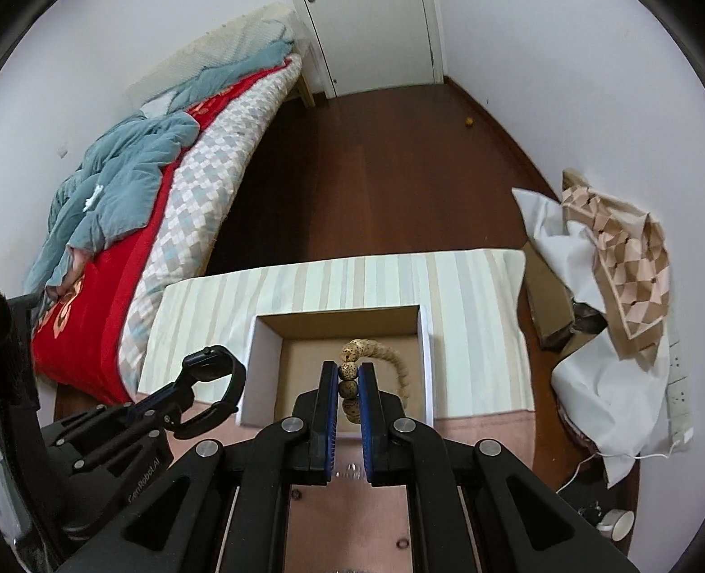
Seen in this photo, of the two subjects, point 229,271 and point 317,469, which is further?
point 229,271

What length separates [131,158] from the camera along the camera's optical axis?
63.5 cm

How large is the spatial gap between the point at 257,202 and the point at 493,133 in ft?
4.25

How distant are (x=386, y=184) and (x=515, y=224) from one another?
544mm

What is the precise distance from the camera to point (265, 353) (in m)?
0.29

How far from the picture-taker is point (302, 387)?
303 mm

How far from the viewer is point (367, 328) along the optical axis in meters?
0.30

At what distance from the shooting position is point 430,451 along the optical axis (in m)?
0.06

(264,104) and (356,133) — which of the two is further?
(356,133)

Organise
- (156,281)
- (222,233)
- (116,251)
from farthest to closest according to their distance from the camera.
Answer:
1. (222,233)
2. (116,251)
3. (156,281)

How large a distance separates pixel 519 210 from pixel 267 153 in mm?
1379

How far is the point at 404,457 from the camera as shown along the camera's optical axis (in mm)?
67

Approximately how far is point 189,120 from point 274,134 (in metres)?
1.05

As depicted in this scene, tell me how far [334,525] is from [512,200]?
3.774 feet

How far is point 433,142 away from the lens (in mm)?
1227

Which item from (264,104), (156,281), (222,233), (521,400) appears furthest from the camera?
(222,233)

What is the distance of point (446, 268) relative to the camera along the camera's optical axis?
0.35 meters

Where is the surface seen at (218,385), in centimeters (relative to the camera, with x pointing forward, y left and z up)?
(32.5, 17.9, -13.1)

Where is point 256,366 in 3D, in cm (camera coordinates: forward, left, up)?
(27.4, 10.2, -8.4)

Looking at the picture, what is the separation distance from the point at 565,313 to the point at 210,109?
1.50 m

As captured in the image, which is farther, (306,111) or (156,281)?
(306,111)

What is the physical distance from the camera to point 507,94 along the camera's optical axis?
3.016 feet

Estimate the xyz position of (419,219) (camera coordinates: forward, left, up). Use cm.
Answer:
(97.5, -24.5, 24.6)
